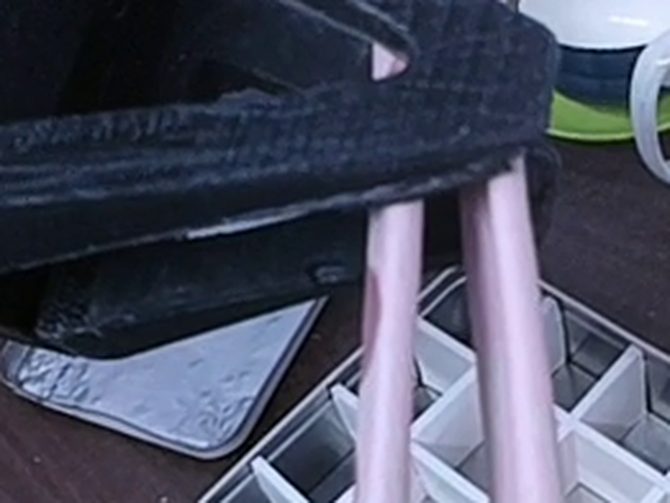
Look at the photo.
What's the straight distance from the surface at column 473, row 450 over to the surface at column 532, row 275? I'd say 27.7 cm.
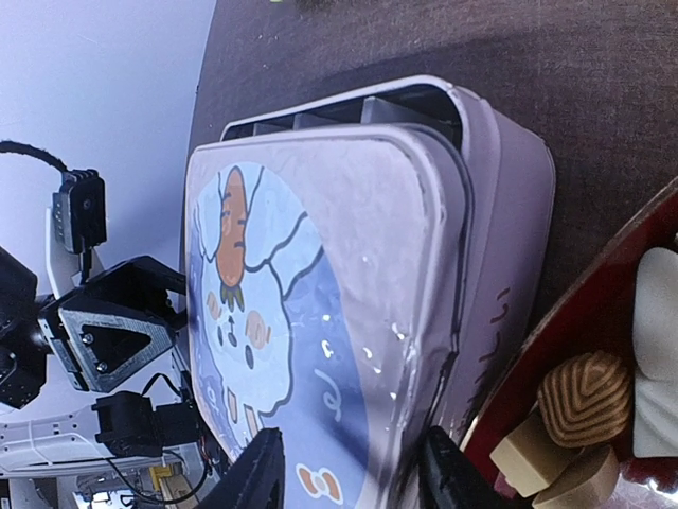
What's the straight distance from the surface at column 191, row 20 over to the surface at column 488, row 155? I'd say 66.5 cm.
